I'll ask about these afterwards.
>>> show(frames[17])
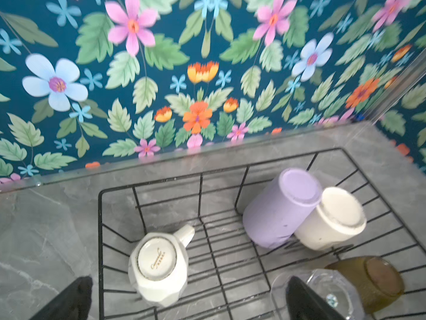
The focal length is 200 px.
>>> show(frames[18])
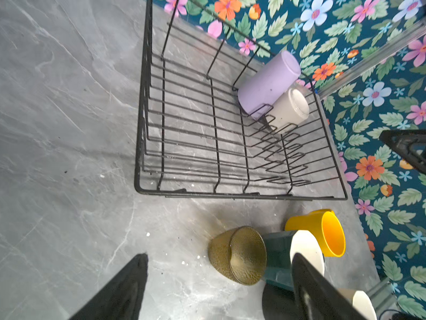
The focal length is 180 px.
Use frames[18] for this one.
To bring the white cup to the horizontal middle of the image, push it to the left.
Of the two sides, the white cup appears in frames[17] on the right.
